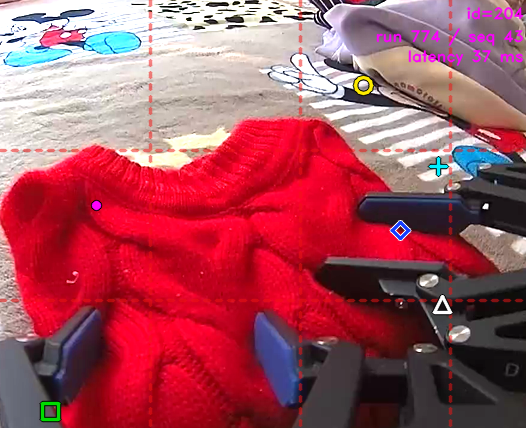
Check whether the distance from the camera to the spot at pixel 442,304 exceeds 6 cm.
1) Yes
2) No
1
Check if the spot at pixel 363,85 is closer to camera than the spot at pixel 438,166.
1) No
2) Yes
1
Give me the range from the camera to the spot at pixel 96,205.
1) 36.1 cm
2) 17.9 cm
2
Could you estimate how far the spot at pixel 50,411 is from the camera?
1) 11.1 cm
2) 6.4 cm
2
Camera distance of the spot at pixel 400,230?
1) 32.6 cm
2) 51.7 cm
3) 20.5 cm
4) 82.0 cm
3
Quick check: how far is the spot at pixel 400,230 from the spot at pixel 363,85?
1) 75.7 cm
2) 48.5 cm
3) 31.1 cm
3
